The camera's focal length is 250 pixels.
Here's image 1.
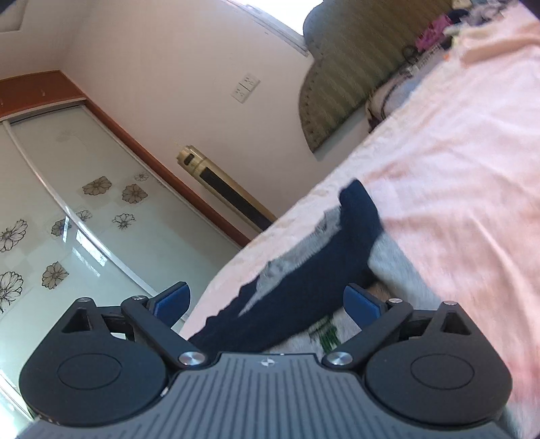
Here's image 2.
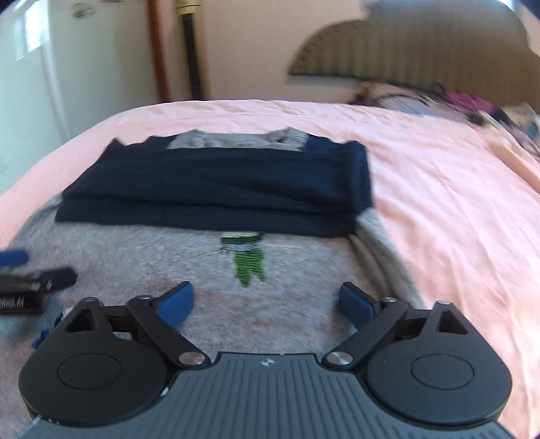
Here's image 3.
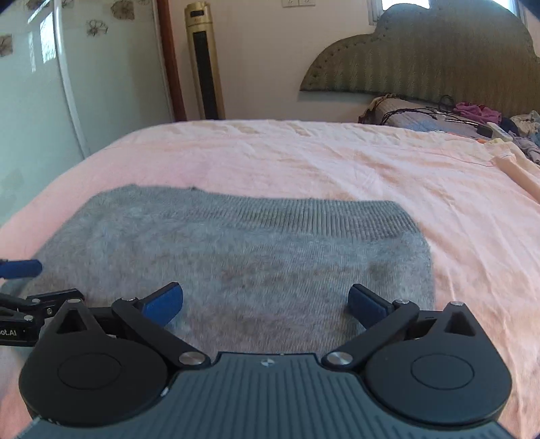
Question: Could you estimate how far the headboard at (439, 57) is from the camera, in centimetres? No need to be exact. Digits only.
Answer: 82

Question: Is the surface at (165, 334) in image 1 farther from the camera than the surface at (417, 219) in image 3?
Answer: no

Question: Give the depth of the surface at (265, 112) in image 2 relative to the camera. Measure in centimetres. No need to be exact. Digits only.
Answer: 47

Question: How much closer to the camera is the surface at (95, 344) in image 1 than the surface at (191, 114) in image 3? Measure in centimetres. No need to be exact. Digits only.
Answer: 132

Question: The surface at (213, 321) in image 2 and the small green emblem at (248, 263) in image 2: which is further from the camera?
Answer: small green emblem at (248, 263) in image 2

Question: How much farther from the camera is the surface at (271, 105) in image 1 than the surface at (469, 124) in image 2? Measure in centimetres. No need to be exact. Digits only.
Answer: 60

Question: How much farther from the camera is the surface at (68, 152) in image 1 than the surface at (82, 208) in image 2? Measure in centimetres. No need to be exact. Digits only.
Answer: 88

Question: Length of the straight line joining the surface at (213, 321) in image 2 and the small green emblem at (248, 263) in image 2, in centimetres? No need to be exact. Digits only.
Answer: 5

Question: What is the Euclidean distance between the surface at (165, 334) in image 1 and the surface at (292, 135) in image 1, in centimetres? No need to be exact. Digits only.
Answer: 135

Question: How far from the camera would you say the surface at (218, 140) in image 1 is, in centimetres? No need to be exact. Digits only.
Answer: 140

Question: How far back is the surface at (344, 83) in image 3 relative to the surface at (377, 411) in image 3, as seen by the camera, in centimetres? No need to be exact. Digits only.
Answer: 103

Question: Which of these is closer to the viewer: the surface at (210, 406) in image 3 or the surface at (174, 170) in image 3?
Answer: surface at (210, 406) in image 3

